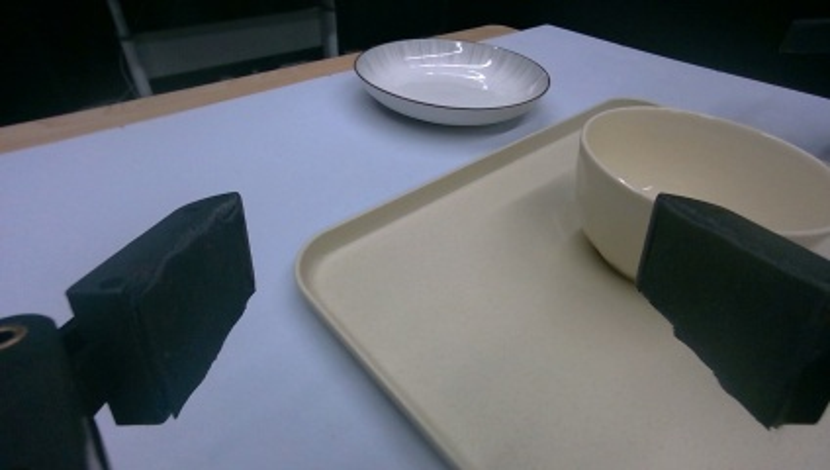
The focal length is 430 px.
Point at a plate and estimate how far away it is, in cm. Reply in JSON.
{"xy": [453, 81], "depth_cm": 44.3}
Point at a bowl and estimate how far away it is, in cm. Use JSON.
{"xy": [705, 165], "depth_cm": 26.4}
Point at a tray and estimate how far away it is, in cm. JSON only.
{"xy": [470, 324], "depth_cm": 20.8}
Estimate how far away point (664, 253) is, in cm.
8.4
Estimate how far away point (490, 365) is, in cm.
19.0
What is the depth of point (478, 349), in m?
0.20
